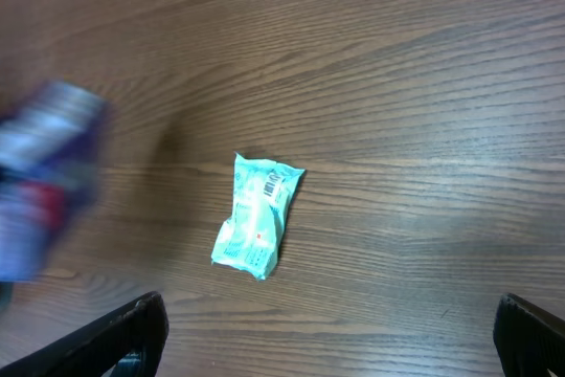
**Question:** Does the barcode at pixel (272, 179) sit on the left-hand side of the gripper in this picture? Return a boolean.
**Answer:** true

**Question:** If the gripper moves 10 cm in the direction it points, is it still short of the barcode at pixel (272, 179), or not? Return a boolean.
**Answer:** true

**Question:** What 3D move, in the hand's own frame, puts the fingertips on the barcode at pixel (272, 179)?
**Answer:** 6.0 cm left; 7.0 cm down; 25.5 cm forward

